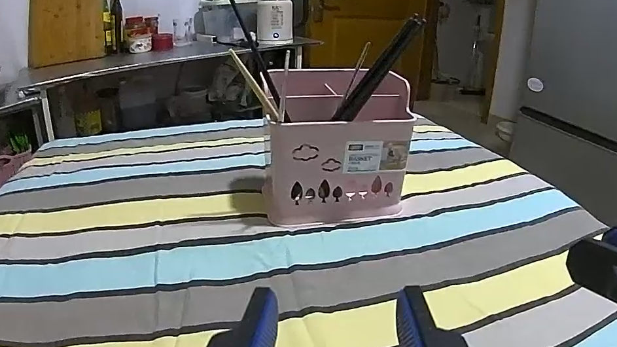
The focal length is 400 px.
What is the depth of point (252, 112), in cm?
184.2
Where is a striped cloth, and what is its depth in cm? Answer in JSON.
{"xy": [105, 265], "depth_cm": 32.1}
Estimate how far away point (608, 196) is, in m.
1.108
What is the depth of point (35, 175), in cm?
46.1
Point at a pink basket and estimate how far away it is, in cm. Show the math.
Location: (327, 171)
Endpoints: (268, 145), (408, 152)
Size in pixels = √((408 − 268)² + (152 − 145)²) = 140 px
Real size ≈ 14.1 cm
Depth = focal length × real size ÷ size in pixels = 400 × 14.1 ÷ 140 = 40.3 cm
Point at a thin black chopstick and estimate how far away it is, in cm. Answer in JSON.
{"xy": [356, 99], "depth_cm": 36.1}
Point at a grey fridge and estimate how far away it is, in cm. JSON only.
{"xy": [603, 58], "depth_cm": 100.1}
